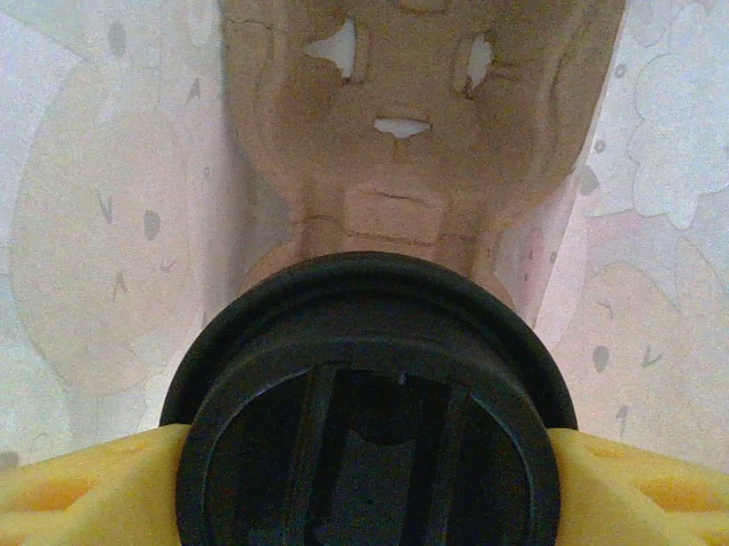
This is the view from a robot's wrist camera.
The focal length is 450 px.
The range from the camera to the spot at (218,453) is 7.8 centimetres.
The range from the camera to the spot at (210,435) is 7.7 centimetres.
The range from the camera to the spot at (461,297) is 9.3 centimetres.
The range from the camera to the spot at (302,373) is 7.4 centimetres.
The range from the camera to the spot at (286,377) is 7.4 centimetres.
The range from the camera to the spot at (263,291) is 9.3 centimetres.
